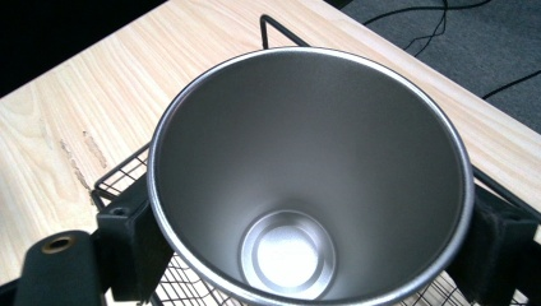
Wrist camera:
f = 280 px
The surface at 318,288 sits 11 cm from the camera.
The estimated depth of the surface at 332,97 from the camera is 9 cm.
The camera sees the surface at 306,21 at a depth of 32 cm.
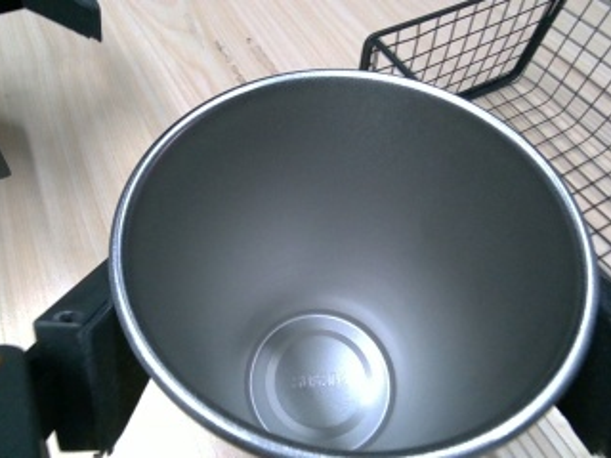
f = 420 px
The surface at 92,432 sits 7 cm from the camera.
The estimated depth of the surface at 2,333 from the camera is 20 cm.
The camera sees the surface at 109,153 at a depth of 26 cm.
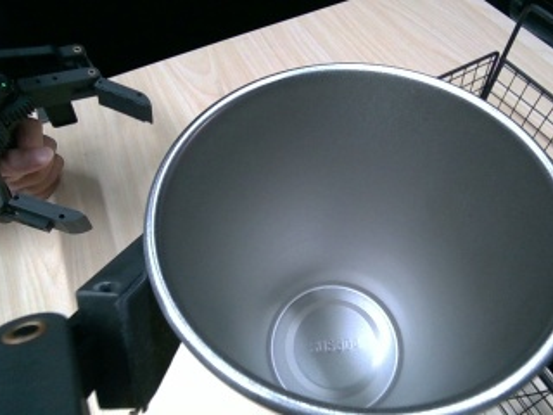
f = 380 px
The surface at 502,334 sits 7 cm from the camera.
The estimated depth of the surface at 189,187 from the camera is 8 cm.
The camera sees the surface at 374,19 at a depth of 44 cm.
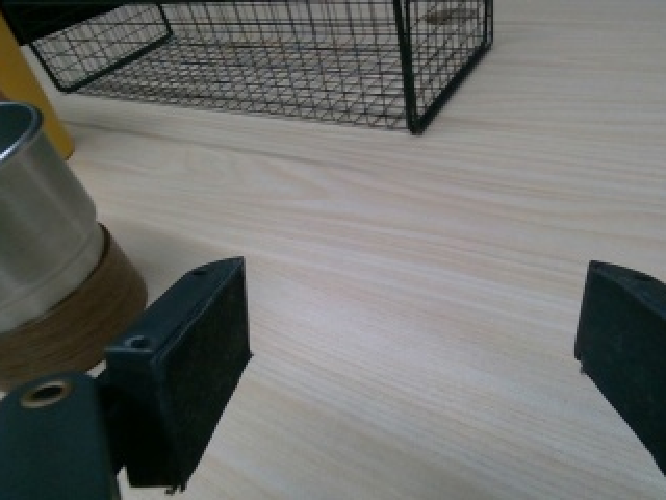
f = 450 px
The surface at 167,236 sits 24 cm from the camera.
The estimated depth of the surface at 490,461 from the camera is 13 cm.
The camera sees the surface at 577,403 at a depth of 13 cm.
